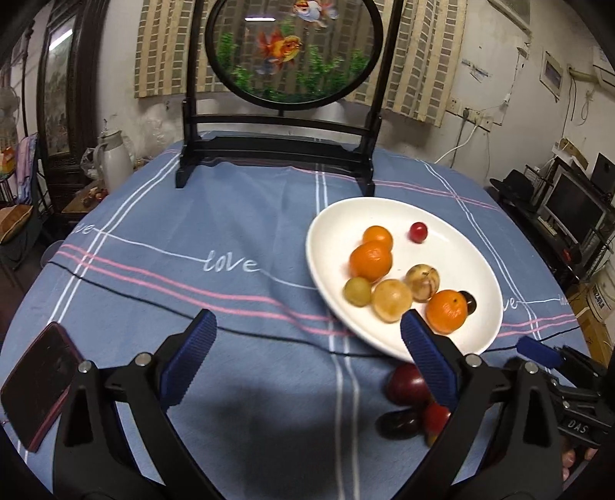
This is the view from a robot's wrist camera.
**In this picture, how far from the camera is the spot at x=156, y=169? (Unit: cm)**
That's 36.6 cm.

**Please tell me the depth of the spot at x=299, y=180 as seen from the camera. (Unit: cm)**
The depth is 41.1 cm.

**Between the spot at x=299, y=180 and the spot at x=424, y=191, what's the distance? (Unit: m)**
It comes to 0.263 m.

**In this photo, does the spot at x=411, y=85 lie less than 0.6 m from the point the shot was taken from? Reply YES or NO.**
NO

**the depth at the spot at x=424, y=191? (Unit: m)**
Somewhere near 0.443 m.

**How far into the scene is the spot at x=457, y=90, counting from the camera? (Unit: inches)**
Maybe 31.4 in.

